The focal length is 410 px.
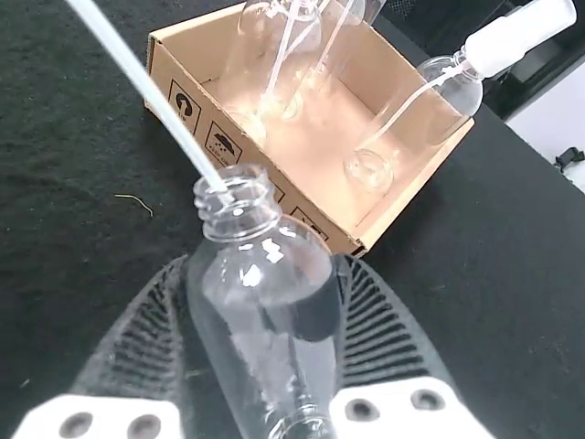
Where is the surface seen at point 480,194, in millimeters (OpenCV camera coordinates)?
(153, -17, 330)

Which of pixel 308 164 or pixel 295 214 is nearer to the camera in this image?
pixel 295 214

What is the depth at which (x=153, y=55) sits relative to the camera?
22.1 centimetres

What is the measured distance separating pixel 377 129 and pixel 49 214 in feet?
0.653

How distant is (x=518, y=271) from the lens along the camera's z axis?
0.304m

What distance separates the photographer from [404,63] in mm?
293

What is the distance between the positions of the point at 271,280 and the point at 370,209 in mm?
168

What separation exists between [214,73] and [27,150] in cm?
11.8

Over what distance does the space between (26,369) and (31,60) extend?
17.3 cm

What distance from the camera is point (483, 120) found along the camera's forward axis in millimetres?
384

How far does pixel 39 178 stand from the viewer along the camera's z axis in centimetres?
21.0

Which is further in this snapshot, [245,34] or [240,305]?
[245,34]

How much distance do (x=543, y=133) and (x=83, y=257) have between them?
1480 mm

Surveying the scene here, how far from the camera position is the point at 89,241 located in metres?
0.204

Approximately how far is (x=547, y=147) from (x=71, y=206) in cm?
149.5

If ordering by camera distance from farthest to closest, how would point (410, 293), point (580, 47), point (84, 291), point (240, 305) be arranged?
point (580, 47)
point (410, 293)
point (84, 291)
point (240, 305)

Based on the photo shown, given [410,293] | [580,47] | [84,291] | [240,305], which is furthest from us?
[580,47]

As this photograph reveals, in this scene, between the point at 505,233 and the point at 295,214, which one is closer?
the point at 295,214

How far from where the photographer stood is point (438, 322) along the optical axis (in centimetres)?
25.6

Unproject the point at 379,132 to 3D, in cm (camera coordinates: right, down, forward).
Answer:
(6.2, -5.6, 27.8)

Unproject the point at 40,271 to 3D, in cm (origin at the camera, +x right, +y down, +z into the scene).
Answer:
(-11.3, 2.6, 19.0)

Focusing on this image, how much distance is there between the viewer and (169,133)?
0.822 feet

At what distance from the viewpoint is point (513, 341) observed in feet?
0.887
